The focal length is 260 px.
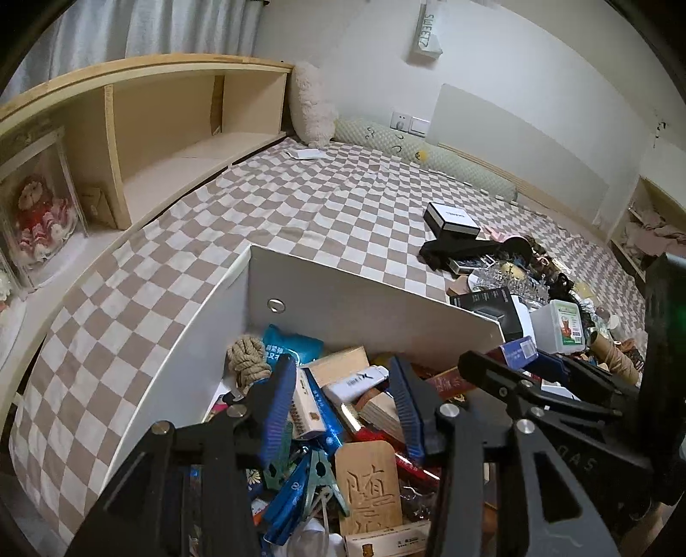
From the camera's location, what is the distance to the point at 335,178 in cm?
67.8

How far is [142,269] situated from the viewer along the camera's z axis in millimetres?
303

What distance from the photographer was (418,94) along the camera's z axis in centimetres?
87.3

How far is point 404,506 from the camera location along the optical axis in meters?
0.137

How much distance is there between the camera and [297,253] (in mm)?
425

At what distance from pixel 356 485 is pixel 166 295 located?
0.996 ft

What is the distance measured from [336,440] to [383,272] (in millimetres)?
323

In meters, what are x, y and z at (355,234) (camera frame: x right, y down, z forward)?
(0.030, -0.117, 0.507)

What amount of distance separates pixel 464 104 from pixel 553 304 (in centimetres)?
102.9

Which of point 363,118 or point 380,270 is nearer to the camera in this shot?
point 380,270

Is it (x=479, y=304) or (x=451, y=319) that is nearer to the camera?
(x=451, y=319)

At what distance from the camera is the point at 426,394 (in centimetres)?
8.6

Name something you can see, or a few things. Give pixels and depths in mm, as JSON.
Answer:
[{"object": "checked bed cover", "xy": [299, 206], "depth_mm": 523}, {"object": "white container", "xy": [377, 300], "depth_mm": 243}, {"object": "white lighter", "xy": [358, 380], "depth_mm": 228}]

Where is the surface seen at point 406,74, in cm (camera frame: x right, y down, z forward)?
(28.4, -95.0, 81.6)

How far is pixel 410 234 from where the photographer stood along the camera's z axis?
0.561 metres

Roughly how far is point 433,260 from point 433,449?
1.517 feet

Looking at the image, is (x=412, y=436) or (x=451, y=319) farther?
(x=451, y=319)

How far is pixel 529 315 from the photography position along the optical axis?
1.169 feet
